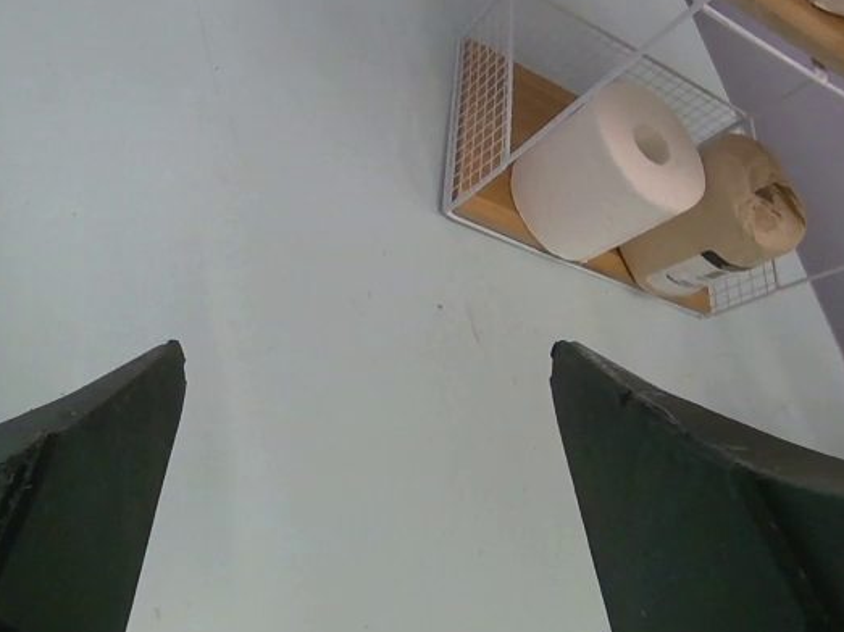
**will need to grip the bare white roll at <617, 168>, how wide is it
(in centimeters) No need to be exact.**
14 centimeters.

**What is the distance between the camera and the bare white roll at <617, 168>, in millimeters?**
439 millimeters.

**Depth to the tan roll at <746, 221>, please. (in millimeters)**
467 millimeters.

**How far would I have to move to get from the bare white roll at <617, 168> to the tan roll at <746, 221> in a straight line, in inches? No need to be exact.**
5 inches.

